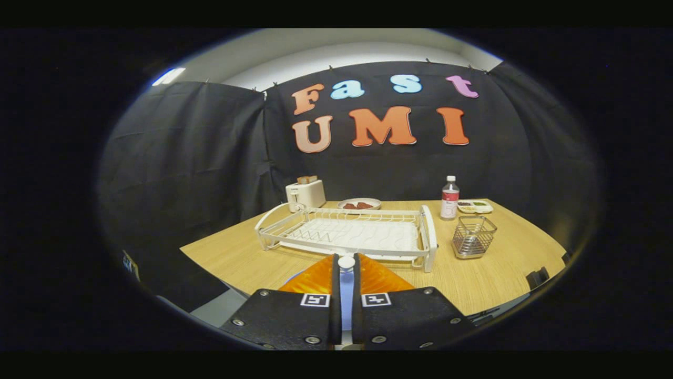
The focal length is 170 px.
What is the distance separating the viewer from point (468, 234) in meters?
0.277

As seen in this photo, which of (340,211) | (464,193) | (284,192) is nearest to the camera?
(340,211)

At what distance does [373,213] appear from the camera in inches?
21.49

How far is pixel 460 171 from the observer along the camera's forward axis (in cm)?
73.2

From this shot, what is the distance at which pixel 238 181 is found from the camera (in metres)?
0.998

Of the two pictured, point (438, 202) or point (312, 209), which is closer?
point (312, 209)

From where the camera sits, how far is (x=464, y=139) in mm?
684

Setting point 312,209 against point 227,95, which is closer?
point 312,209

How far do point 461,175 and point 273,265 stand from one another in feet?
3.056

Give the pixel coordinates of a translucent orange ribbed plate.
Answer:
(378, 279)

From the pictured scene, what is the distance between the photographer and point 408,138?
2.619ft

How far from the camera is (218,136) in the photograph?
805 mm

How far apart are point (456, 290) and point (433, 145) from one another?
788 millimetres

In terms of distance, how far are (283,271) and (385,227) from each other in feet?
1.127

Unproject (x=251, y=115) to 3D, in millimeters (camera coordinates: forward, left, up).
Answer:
(985, 640, 664)

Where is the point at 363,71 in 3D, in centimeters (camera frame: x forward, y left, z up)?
(77.6, -13.8, 87.5)

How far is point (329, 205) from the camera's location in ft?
3.008

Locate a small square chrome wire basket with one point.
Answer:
(473, 236)

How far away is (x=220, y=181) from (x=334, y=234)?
83.4 cm
